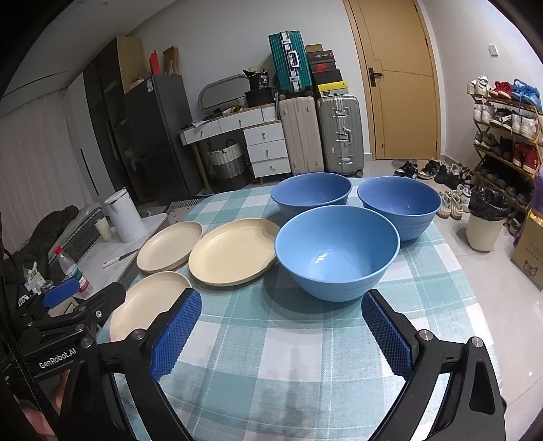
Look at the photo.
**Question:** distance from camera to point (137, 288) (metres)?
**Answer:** 0.346 metres

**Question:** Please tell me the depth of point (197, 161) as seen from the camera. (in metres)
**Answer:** 2.009 metres

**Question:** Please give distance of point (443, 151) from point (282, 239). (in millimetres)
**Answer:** 2628 millimetres

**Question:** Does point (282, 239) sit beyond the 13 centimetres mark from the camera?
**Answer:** yes

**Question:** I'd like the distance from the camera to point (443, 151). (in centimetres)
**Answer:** 176.9 centimetres

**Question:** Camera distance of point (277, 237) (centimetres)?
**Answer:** 28.5 centimetres

